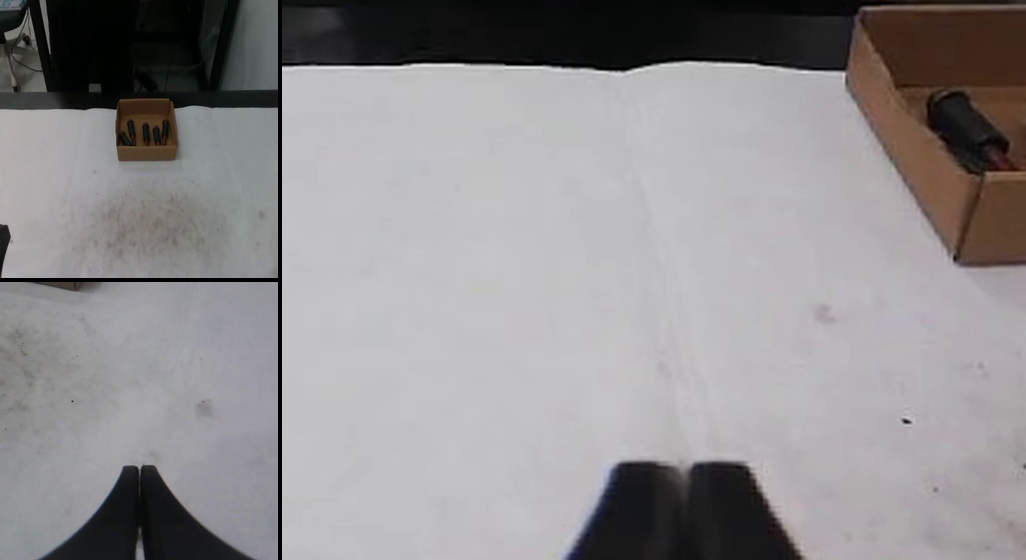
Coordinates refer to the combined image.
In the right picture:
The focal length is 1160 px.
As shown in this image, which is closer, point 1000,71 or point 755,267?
point 755,267

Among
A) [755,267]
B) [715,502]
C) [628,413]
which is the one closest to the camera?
[715,502]

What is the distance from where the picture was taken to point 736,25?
60.7 cm

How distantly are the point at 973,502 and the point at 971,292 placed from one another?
0.348ft

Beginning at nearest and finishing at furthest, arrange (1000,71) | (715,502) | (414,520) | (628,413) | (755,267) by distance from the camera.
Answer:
1. (715,502)
2. (414,520)
3. (628,413)
4. (755,267)
5. (1000,71)

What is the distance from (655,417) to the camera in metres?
0.358

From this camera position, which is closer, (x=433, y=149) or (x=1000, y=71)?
(x=433, y=149)

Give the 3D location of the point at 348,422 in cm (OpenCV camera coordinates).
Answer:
(-9.0, 4.2, 34.6)

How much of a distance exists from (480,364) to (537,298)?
0.039 metres

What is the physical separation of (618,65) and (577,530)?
0.961ft

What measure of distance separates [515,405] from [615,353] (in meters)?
0.041

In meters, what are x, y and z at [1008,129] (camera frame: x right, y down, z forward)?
(0.162, -0.068, 0.527)

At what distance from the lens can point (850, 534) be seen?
32.7 cm

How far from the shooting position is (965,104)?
0.519m

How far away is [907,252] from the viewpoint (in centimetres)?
44.4

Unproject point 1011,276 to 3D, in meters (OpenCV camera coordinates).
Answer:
(0.134, -0.001, 0.437)

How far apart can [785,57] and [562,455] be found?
303 mm

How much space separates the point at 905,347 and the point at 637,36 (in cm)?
25.7

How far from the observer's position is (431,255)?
0.416 metres

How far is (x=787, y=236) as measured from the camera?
0.446 m

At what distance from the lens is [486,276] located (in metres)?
0.409

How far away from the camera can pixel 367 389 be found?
0.358 metres
